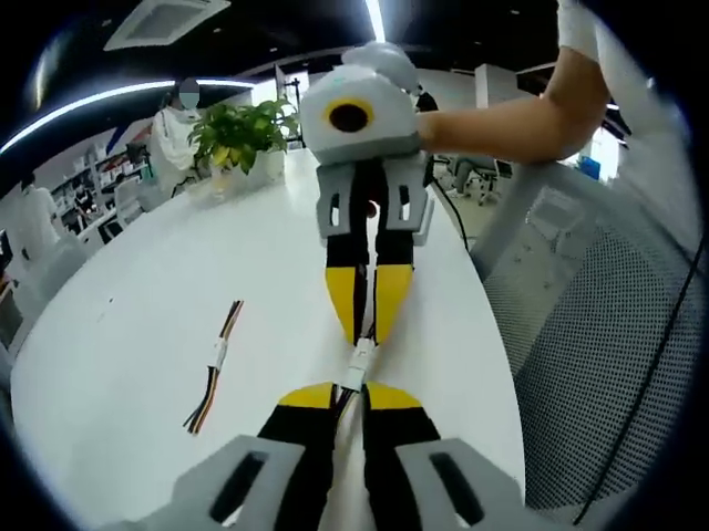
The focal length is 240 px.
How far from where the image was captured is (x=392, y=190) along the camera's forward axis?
0.487 ft

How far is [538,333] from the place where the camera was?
0.17 m

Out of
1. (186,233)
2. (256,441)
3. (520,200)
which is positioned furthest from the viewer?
(186,233)

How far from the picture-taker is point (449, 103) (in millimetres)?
3478

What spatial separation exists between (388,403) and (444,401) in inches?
3.81

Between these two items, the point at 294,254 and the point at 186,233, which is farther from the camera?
the point at 186,233

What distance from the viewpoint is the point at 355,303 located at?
142 mm

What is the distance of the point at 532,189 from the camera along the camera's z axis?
0.21 meters

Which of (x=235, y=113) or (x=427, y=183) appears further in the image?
(x=235, y=113)

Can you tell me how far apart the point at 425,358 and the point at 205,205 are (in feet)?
2.49

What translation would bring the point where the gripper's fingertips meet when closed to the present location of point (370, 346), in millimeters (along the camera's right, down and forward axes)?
(13, -7, 13)

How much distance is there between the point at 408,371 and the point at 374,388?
88 millimetres

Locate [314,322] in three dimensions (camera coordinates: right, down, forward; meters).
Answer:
(-0.038, 0.047, 0.223)

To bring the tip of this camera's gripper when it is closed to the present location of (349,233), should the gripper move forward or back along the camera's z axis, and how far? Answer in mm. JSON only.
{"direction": "forward", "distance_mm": 26}

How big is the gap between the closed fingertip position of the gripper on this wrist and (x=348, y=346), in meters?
0.07

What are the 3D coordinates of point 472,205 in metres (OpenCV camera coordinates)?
(1.635, -0.947, 2.799)

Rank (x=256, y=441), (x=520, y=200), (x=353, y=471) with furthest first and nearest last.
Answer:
(x=520, y=200) → (x=353, y=471) → (x=256, y=441)

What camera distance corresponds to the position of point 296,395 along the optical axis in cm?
8.5

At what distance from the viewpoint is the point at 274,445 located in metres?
0.05

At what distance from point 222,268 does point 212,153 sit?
0.47m

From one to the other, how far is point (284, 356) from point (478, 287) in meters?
0.23

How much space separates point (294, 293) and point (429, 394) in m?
0.18

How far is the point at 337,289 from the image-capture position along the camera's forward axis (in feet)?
0.47

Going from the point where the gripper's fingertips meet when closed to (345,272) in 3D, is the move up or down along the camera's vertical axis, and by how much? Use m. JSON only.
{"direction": "up", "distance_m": 0.052}

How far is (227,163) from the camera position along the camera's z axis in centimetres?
57.0

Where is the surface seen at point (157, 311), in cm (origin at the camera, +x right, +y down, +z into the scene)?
(-27.0, 5.1, 23.8)

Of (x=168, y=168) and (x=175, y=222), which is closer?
(x=175, y=222)
